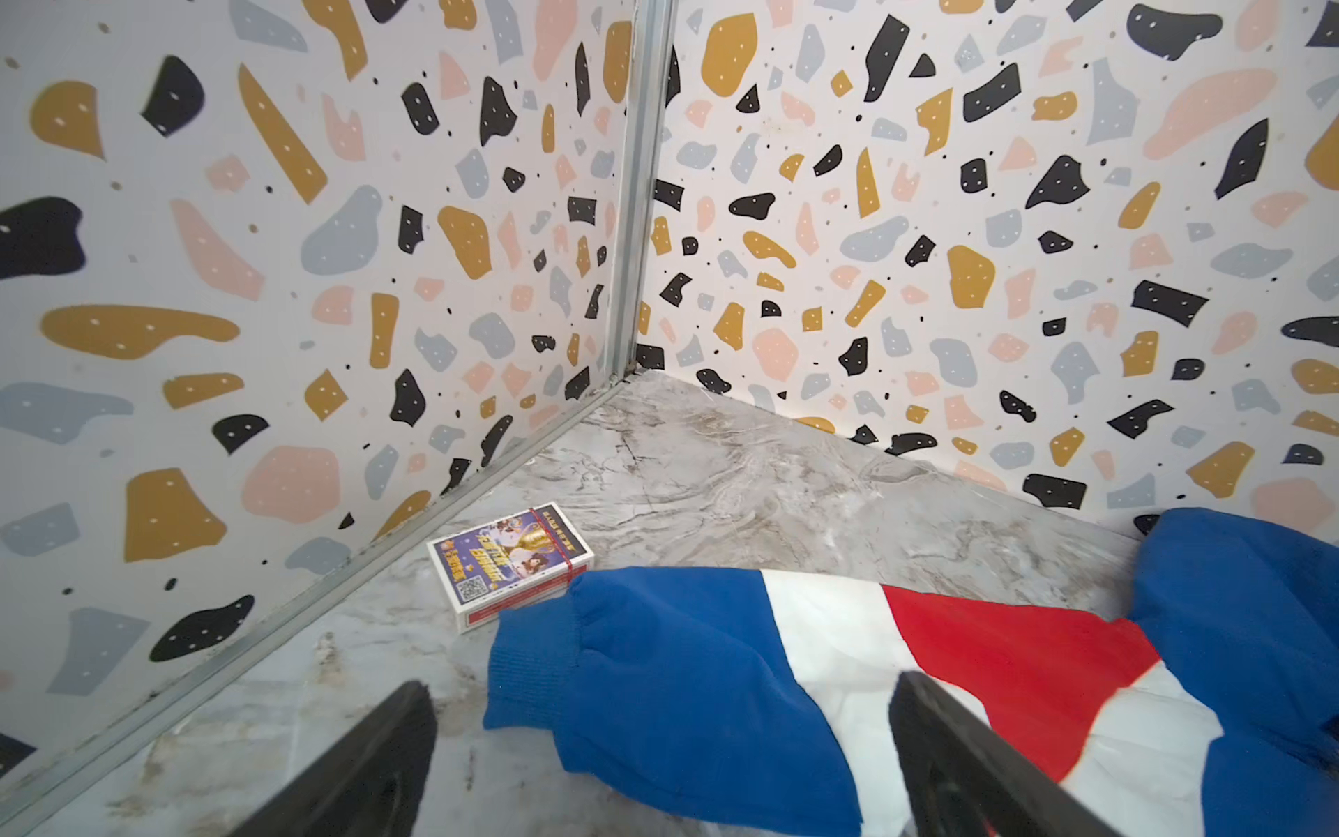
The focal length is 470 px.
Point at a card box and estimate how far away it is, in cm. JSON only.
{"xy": [511, 566], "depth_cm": 28.9}
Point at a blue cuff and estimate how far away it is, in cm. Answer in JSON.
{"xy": [532, 667], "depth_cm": 22.8}
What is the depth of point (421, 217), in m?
0.332
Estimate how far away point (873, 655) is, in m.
0.290
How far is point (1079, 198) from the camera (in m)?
0.418
